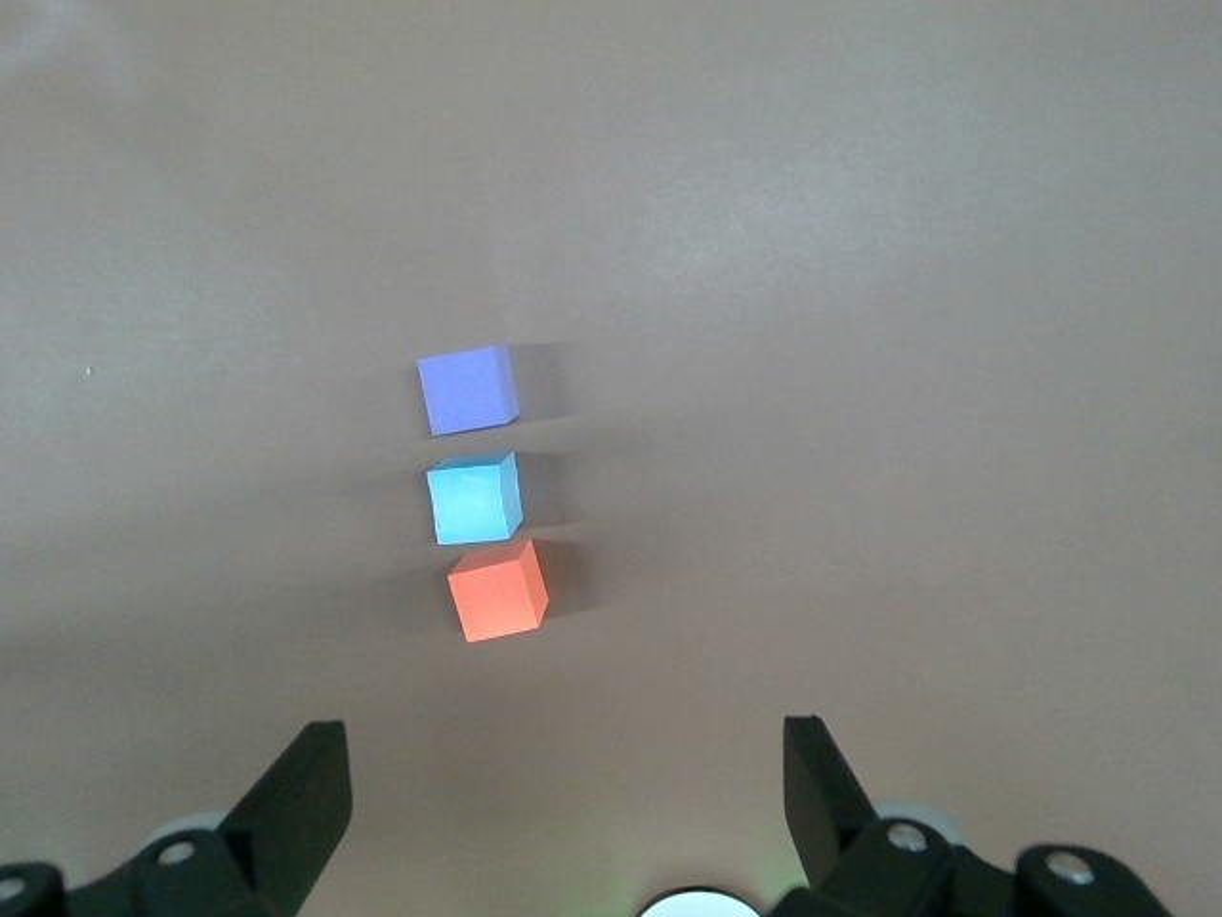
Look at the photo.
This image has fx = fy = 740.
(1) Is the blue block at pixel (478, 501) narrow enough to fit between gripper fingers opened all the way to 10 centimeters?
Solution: Yes
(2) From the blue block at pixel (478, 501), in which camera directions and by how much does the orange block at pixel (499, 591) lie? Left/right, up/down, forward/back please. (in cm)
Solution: Right by 1.2 centimeters, down by 7.4 centimeters, forward by 2.4 centimeters
